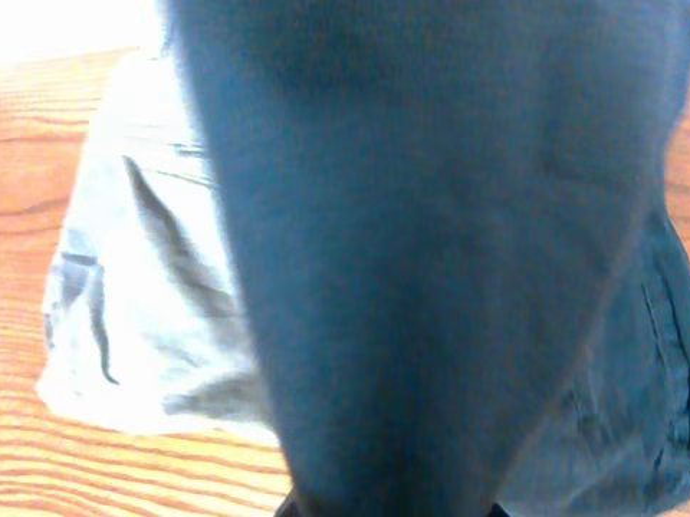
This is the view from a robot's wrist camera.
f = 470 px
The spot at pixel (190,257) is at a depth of 31.1 cm.
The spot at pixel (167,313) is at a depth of 30.0 cm.
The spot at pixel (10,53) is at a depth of 43.5 cm.
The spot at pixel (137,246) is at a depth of 32.0 cm.
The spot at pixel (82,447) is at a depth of 32.4 cm.
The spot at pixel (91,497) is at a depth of 31.4 cm.
